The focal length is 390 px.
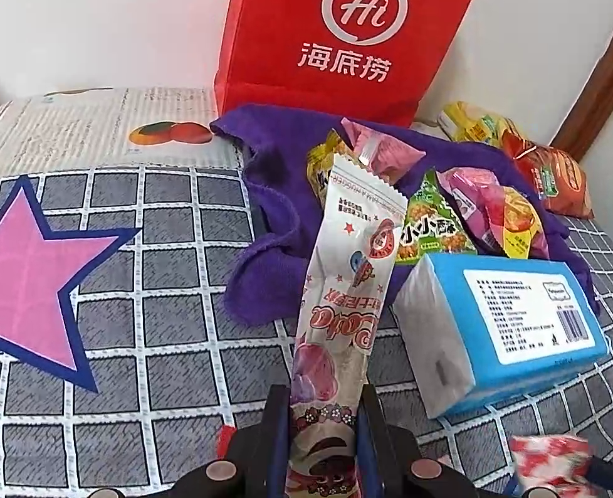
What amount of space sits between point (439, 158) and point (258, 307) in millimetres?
302

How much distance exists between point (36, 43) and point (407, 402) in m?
0.523

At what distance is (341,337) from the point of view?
0.354 feet

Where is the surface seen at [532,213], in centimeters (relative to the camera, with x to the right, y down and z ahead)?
(20.3, -3.8, 30.5)

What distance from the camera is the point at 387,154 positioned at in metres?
0.319

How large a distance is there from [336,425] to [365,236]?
5.6 cm

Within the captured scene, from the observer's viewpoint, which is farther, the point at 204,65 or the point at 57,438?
the point at 204,65

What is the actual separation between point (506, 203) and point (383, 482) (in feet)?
1.021

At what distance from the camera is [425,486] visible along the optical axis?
0.065 metres

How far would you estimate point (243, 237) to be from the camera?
27.5 cm

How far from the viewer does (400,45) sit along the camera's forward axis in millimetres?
352

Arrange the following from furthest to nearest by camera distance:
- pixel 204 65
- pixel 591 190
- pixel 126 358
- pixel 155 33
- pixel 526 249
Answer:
pixel 591 190 → pixel 204 65 → pixel 155 33 → pixel 526 249 → pixel 126 358

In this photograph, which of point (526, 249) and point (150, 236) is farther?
point (526, 249)

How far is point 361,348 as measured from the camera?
0.110 meters

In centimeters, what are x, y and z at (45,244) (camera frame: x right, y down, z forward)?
(-18.2, -0.9, 22.4)

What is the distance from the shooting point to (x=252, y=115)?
0.340m

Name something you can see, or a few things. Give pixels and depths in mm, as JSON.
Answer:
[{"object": "grid cloth", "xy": [33, 458], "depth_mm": 134}, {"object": "long wrapper", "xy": [349, 301], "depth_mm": 110}, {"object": "purple towel", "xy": [264, 264], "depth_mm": 218}, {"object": "blue pack", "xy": [515, 320], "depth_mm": 207}, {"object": "red bag", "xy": [352, 0], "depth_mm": 307}, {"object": "pink star", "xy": [8, 283], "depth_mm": 195}]

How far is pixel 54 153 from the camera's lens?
294 millimetres
